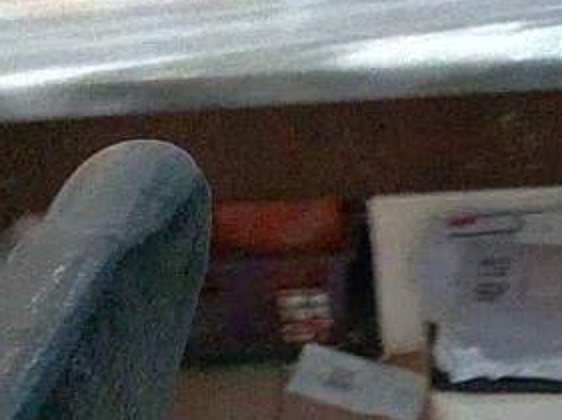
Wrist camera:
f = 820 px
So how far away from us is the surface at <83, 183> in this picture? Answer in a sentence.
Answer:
The surface at <83, 183> sits about 0.089 m away.
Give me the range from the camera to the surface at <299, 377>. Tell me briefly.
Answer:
1.082 m, roughly.
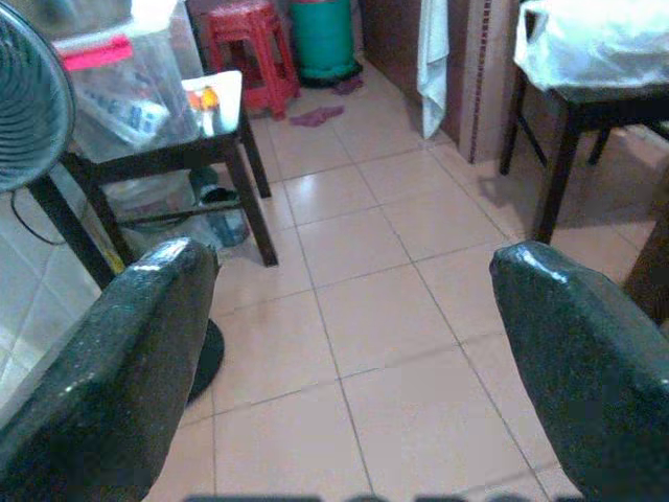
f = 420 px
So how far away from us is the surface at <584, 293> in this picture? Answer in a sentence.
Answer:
The surface at <584, 293> sits about 0.070 m away.
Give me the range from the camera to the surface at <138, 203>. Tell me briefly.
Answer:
1.045 m, roughly.
